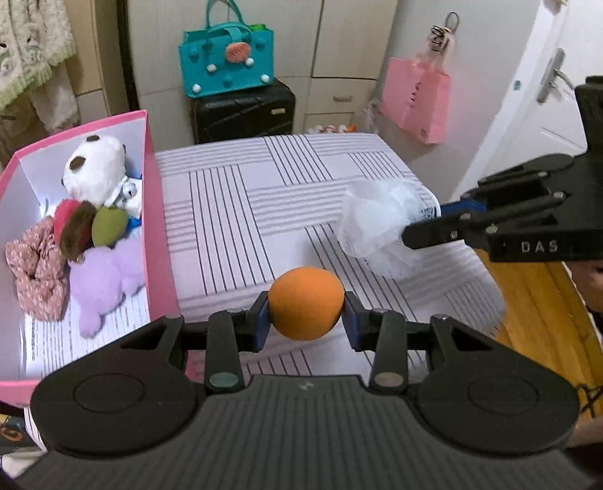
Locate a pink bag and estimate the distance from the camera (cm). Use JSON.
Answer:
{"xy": [415, 98], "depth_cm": 88.8}

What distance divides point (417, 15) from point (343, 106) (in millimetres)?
568

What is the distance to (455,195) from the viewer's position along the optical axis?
2.983 feet

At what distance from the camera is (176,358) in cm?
7.3

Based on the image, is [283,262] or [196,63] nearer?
[283,262]

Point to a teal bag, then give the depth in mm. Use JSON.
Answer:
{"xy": [226, 64], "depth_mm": 736}

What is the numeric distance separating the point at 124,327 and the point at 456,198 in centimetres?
103.9

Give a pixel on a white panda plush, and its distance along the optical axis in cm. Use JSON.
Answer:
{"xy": [96, 170], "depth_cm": 22.3}

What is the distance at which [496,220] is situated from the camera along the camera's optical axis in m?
0.129

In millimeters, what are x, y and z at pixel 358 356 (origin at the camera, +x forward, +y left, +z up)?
(242, -50, -116)

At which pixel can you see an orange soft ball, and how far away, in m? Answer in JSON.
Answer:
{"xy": [306, 303], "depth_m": 0.128}

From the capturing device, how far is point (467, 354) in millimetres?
65

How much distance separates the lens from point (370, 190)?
0.631ft

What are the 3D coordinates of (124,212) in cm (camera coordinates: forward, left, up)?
(26.4, 19.7, 2.3)

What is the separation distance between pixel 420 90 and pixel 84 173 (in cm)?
100.3

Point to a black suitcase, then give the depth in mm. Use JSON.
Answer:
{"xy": [241, 113], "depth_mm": 841}

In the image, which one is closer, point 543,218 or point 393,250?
point 543,218

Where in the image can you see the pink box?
(156, 211)

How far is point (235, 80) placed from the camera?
79.1cm

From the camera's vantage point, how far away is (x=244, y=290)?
0.271 m

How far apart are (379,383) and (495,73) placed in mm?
926

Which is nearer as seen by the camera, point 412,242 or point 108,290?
point 412,242

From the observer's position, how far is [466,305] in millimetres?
293
